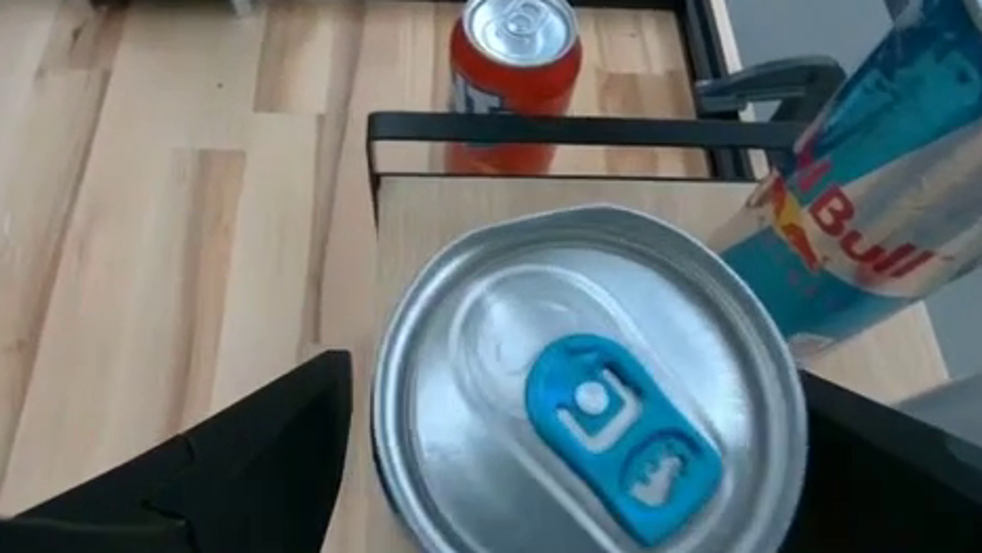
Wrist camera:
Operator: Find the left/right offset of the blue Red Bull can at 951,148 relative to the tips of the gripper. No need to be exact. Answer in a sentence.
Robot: The lateral offset of the blue Red Bull can at 951,148 from the gripper fingertips is 0.08m to the right.
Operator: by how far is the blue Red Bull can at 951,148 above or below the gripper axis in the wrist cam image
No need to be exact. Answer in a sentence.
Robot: Relative to where the jaws point in the wrist view, the blue Red Bull can at 951,148 is 0.03m up.
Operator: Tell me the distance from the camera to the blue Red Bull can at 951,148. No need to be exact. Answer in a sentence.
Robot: As far as I can tell, the blue Red Bull can at 951,148 is 0.13m from the camera.
